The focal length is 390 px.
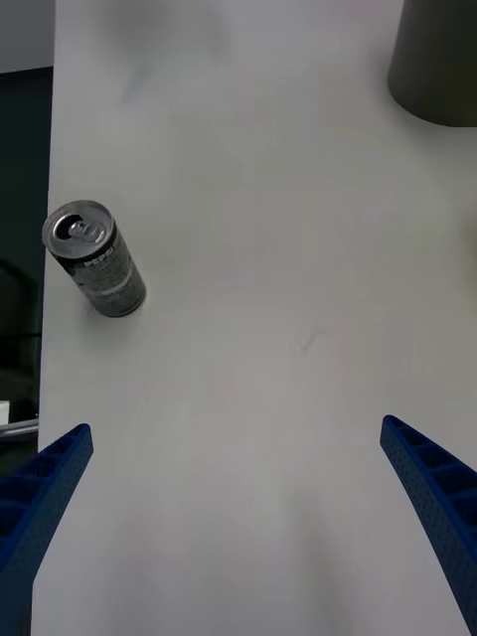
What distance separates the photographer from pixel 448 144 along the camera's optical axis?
1.504 ft

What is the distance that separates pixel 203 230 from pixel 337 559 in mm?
306

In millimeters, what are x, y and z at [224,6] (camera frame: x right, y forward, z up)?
(-15, 571, 466)

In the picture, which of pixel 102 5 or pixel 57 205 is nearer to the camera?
pixel 57 205

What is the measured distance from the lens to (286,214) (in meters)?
0.407

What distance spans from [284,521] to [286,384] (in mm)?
104

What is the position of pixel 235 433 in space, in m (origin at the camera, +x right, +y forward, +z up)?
(0.000, 0.309, -0.089)

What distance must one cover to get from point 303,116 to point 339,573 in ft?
1.551

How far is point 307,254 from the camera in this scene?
15.15 inches

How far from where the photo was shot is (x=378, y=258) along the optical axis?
1.267ft

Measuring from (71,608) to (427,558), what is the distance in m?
0.248

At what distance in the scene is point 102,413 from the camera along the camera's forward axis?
315 mm

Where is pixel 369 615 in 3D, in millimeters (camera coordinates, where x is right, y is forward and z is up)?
(90, 259, -198)

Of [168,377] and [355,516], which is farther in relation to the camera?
[168,377]

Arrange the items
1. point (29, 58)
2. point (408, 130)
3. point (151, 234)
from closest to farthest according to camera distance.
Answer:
point (151, 234), point (408, 130), point (29, 58)

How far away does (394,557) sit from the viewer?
275mm

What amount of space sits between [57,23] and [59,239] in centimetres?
47.5

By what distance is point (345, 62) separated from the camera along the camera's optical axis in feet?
1.713

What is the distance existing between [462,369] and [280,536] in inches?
8.25

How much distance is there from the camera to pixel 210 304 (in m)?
0.359

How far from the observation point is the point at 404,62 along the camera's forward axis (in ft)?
1.426

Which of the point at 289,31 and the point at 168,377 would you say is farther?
the point at 289,31

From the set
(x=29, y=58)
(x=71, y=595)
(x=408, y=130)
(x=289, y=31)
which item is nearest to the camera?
(x=71, y=595)
